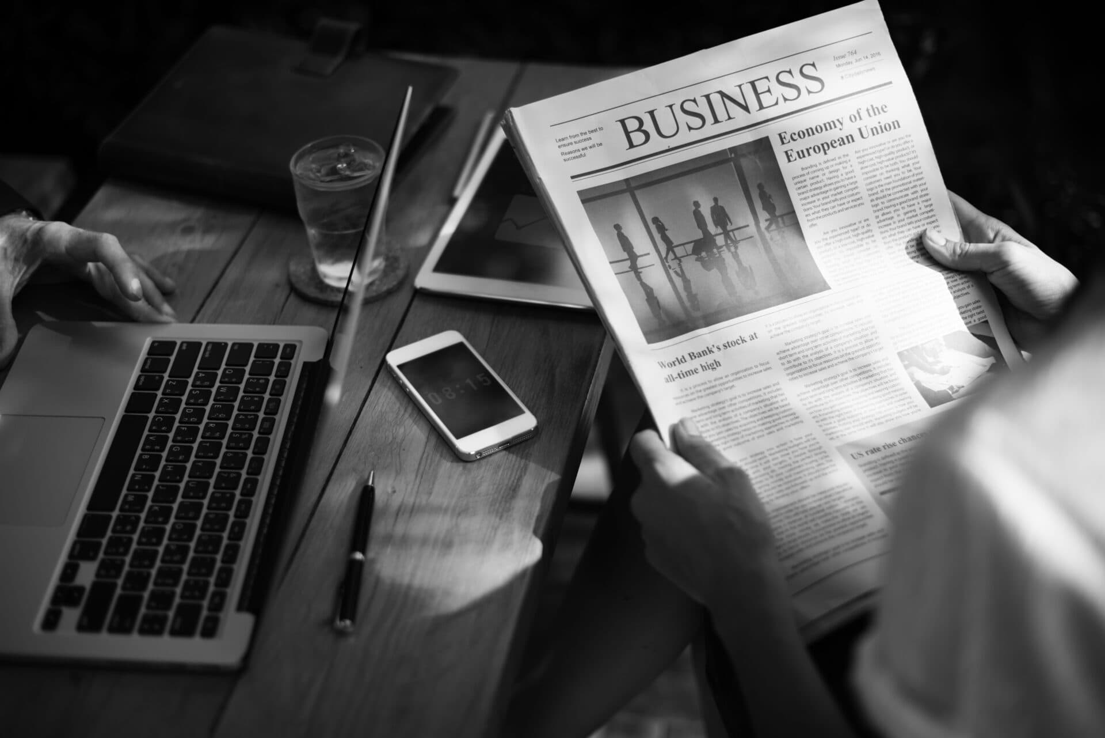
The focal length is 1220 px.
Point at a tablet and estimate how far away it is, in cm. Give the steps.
Position in the image: (500, 241)
Edges: (469, 180), (534, 303)
Span in the image = √((534 - 469)² + (303 - 180)²) = 139 px
True span ≈ 12.0 cm
Distance from the camera = focal length × true span / span in the image = 1220 × 12.0 / 139 = 105.3 cm
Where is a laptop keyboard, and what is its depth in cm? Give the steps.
Position in the image: (175, 492)
Edges: (110, 632), (243, 342)
Span in the image = √((243 - 110)² + (632 - 342)²) = 319 px
True span ≈ 22.4 cm
Distance from the camera = focal length × true span / span in the image = 1220 × 22.4 / 319 = 85.7 cm
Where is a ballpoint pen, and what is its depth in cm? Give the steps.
Position in the image: (356, 559)
Edges: (343, 632), (373, 469)
Span in the image = √((373 - 343)² + (632 - 469)²) = 166 px
True span ≈ 11.2 cm
Distance from the camera = focal length × true span / span in the image = 1220 × 11.2 / 166 = 82.3 cm
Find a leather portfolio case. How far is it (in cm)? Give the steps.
Position in the image: (269, 112)
Edges: (99, 148), (454, 72)
Span in the image = √((454 - 99)² + (148 - 72)²) = 363 px
True span ≈ 34.3 cm
Distance from the camera = focal length × true span / span in the image = 1220 × 34.3 / 363 = 115.3 cm
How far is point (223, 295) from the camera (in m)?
1.031
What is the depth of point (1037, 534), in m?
0.599
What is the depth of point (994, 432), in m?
0.608
